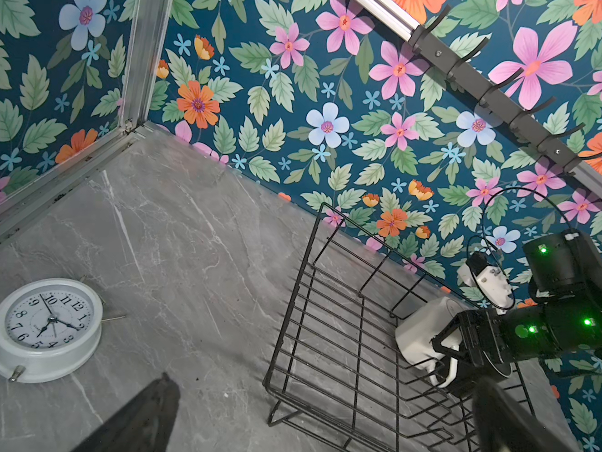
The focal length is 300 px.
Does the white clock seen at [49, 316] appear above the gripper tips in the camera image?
Yes.
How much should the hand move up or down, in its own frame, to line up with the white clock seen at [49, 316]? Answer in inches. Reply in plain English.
The gripper's vertical error to the white clock seen at [49, 316], expressed in its own frame, is 4.9 in down.
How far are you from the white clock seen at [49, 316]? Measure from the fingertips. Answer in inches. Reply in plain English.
Measured from the fingertips, the white clock seen at [49, 316] is 13.4 in away.
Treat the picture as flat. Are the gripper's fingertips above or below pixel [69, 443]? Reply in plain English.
In the picture, the gripper's fingertips are above pixel [69, 443].
